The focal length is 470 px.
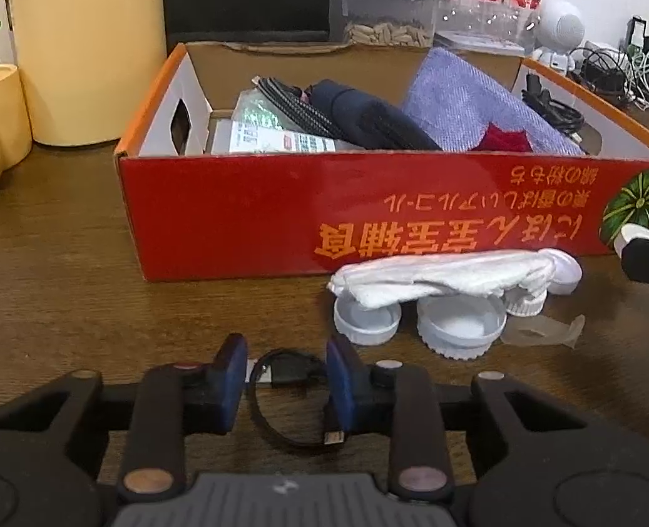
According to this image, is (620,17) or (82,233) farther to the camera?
(620,17)

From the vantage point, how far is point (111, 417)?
9.0 centimetres

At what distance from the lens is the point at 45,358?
0.18m

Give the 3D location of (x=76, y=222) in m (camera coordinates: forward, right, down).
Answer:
(0.261, -0.154, -0.024)

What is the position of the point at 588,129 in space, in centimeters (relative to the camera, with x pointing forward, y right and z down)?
(31.9, 21.3, -10.1)

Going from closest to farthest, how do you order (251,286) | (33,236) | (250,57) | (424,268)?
(424,268) < (251,286) < (33,236) < (250,57)

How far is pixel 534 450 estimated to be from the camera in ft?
0.22

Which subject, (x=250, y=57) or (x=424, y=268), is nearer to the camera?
(x=424, y=268)

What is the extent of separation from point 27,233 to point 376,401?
0.25 m

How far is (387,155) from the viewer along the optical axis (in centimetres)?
19.2

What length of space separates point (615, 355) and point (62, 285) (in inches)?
11.22

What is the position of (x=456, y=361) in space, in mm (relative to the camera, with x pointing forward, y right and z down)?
(196, 58, 43)

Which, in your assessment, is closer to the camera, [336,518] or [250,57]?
[336,518]

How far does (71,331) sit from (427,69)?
287 millimetres

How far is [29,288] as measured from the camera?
21.2cm

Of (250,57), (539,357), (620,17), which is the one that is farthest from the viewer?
(620,17)

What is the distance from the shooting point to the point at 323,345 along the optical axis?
0.658ft

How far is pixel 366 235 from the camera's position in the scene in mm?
220

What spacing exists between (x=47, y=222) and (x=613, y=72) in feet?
2.44

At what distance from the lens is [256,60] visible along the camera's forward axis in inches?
14.51

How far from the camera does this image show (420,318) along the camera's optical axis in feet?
0.66

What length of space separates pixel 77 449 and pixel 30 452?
1.2cm

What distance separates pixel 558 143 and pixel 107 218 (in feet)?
0.92
